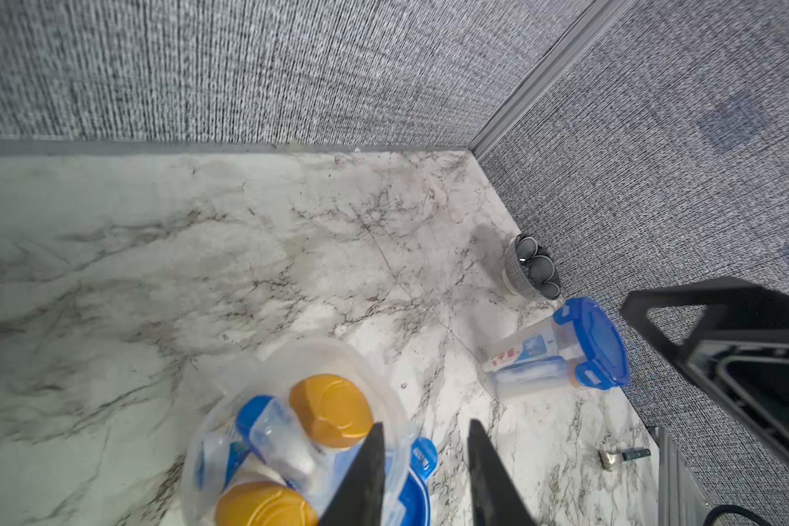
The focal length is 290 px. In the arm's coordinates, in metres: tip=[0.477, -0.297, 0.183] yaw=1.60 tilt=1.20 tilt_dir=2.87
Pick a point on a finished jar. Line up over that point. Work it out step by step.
Finished jar: at (537, 364)
Going straight down, the gripper lands at: (353, 450)
Offset right in the image ≈ 0.222 m
Offset up in the image ≈ 0.091 m
Image right, in the arm's axes = (cos(yaw), sin(yaw)) = (cos(1.60), sin(1.60)) = (-0.029, 1.000)
Image up, in the arm's axes = (-sin(yaw), cos(yaw)) = (-1.000, -0.029)
Move = offset right * image right + offset up * image up = 0.222 * (-0.029, 1.000) + 0.091 * (-1.000, -0.029) = (-0.097, 0.219) m
New position = tip + move = (0.477, -0.297) + (-0.097, 0.219) = (0.380, -0.078) m
Distance to move = sqrt((-0.097)^2 + 0.219^2) = 0.240 m
Lined up before the move (within 0.02 m)? 0.240 >= 0.02, so no
